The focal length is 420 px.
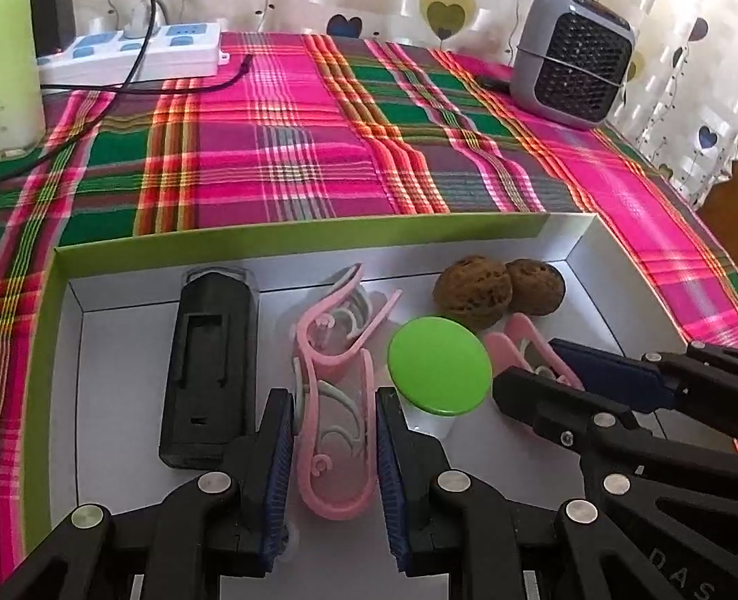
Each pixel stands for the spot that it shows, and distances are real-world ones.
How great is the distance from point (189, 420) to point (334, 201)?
0.437 feet

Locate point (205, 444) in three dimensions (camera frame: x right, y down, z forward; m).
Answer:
(-0.043, 0.039, 0.101)

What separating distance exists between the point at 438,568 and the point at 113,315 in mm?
136

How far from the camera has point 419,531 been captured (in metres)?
0.071

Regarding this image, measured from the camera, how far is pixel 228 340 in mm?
121

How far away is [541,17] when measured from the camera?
286 mm

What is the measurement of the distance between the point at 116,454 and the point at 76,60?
0.956ft

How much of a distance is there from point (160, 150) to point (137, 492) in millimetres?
179

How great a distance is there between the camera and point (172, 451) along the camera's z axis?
9.8cm

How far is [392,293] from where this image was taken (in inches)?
6.57

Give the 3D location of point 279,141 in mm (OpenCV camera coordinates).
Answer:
(-50, -91, 227)

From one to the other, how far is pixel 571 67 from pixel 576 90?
24 millimetres

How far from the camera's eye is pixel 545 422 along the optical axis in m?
0.121

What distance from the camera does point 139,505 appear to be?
3.96 inches

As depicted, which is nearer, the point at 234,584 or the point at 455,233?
the point at 234,584

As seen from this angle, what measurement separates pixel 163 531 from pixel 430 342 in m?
0.090

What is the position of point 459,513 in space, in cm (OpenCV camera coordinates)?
(1.8, 4.0, 7.2)

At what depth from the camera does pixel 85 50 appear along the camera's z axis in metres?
0.233

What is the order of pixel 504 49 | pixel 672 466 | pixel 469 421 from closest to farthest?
1. pixel 672 466
2. pixel 469 421
3. pixel 504 49

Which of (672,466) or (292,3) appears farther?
(292,3)

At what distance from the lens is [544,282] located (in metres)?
0.168

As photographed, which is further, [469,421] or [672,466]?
[469,421]

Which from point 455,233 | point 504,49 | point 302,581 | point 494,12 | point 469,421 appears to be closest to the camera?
point 302,581
